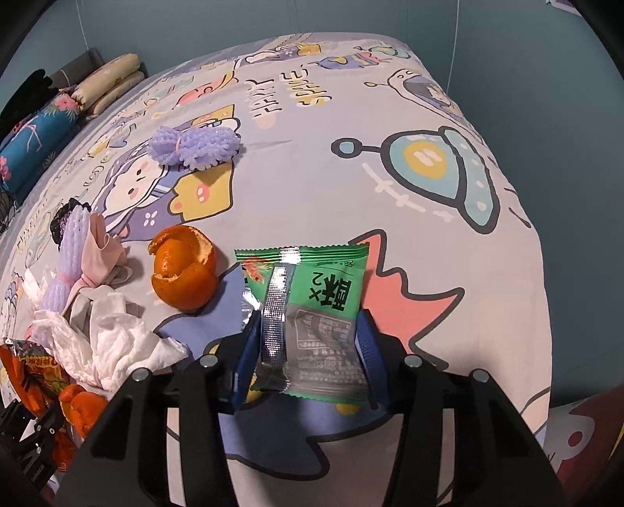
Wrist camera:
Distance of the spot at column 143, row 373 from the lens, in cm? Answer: 6.1 centimeters
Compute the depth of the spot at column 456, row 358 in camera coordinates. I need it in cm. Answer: 10.9 centimeters
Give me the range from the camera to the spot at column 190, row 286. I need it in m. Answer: 0.133 meters
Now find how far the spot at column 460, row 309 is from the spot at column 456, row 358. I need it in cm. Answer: 3.1 centimeters
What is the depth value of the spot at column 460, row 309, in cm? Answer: 12.3 centimeters
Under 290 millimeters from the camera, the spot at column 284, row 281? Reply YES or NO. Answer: YES
